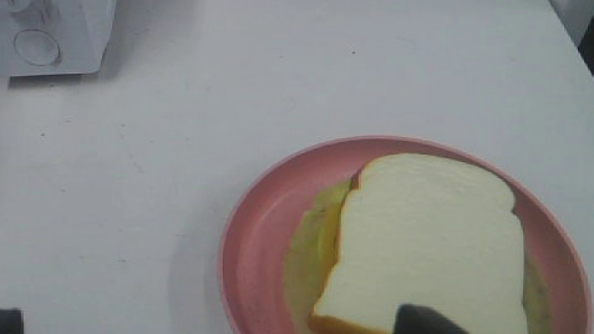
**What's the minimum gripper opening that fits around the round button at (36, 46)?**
Around 35 millimeters.

